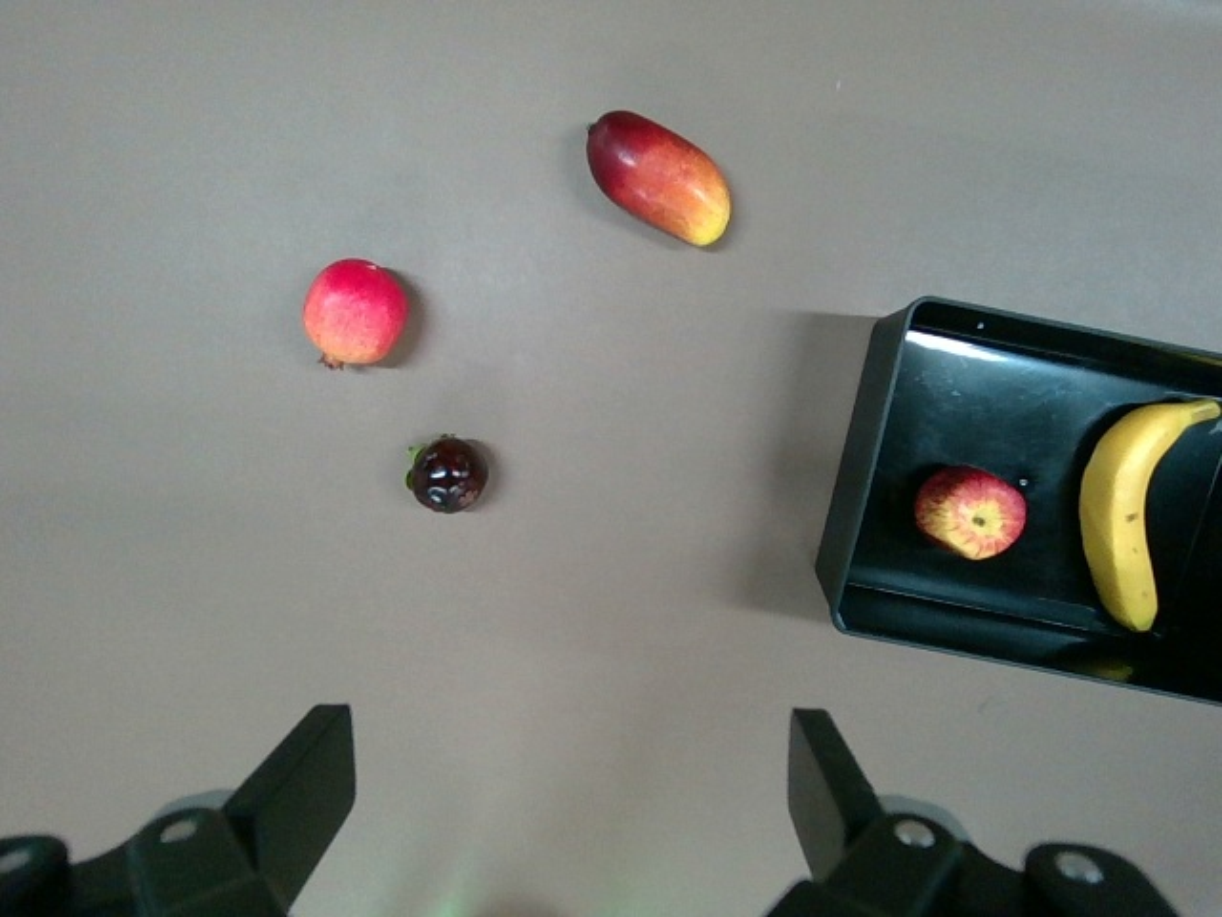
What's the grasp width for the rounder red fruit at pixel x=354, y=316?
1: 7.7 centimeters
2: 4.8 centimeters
1
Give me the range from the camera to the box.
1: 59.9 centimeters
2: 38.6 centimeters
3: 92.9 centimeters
1
